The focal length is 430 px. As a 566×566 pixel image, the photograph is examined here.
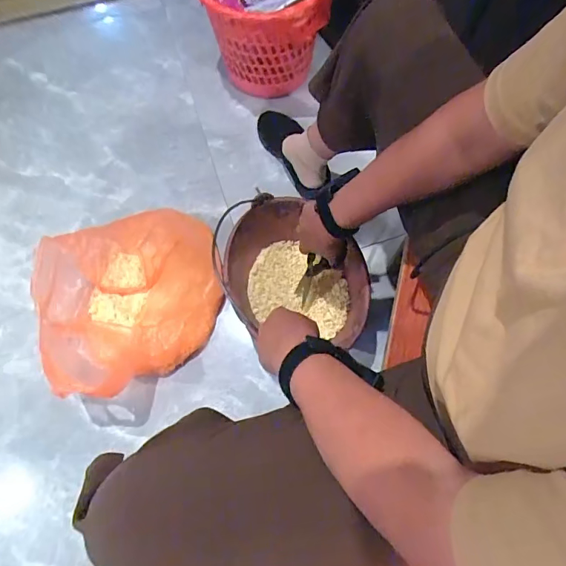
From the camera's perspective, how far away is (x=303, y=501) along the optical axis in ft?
1.136

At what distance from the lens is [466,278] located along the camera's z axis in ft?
1.199

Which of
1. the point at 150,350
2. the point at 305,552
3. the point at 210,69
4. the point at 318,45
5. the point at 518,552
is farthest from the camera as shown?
the point at 210,69

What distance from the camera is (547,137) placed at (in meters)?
0.280

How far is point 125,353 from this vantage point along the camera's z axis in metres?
0.768

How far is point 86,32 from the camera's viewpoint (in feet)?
3.332

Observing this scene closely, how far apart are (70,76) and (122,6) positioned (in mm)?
219

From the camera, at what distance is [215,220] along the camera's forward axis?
922 mm

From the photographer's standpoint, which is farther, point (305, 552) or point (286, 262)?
point (286, 262)

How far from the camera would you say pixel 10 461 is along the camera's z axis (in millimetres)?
808

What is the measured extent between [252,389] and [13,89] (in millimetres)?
890

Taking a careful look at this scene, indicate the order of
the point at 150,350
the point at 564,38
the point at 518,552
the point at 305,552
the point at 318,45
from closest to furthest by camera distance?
the point at 518,552 < the point at 564,38 < the point at 305,552 < the point at 150,350 < the point at 318,45

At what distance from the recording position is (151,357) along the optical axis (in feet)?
2.576

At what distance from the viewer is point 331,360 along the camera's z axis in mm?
406

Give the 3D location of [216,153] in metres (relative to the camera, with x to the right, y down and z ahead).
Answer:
(-0.145, -0.284, 0.945)

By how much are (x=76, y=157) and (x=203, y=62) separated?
35.8 cm

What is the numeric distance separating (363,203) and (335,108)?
8.37 inches

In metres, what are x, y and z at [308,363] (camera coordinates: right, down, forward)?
(0.024, 0.072, 0.397)

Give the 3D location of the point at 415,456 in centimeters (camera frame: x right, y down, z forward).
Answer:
(9.0, 11.7, 29.7)

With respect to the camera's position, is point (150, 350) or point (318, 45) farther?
point (318, 45)

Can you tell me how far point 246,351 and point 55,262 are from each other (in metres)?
0.364

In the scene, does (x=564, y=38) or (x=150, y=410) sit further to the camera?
(x=150, y=410)

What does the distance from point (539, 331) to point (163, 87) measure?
0.958 metres
